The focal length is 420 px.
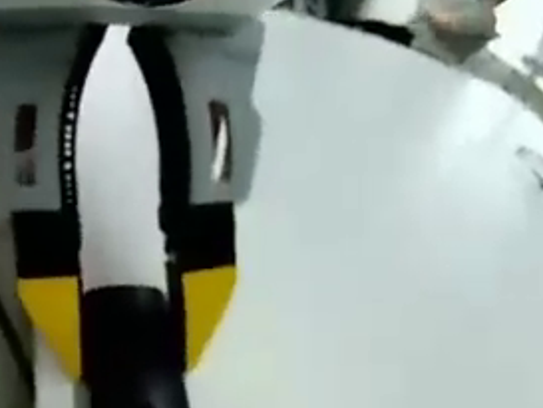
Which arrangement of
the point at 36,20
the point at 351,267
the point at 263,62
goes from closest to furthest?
the point at 36,20, the point at 351,267, the point at 263,62

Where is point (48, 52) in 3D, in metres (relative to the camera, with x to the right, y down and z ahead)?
(-0.061, -0.048, 0.107)

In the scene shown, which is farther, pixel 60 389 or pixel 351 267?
pixel 351 267

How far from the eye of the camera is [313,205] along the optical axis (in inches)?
10.90

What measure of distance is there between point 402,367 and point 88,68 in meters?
0.194

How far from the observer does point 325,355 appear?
0.622ft

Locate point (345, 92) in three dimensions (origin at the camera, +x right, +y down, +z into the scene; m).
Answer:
(0.090, -0.130, 0.475)

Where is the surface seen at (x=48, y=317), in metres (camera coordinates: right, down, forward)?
(-0.073, 0.036, 0.121)

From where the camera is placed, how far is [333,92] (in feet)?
1.508

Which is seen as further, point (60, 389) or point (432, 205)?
point (432, 205)

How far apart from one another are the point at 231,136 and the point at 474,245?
10.33 inches

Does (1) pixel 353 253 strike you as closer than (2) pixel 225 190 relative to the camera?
No

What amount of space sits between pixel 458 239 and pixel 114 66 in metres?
0.332

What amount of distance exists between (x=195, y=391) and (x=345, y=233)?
14.7 centimetres

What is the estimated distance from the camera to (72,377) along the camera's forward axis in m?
0.139

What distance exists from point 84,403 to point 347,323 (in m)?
0.134

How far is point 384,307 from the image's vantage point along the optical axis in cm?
22.8

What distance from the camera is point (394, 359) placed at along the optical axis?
0.666 feet

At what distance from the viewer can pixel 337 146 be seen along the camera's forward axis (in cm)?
35.5

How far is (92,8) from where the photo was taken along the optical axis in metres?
0.094

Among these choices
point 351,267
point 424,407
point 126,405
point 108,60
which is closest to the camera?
point 126,405

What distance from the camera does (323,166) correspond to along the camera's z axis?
322 mm
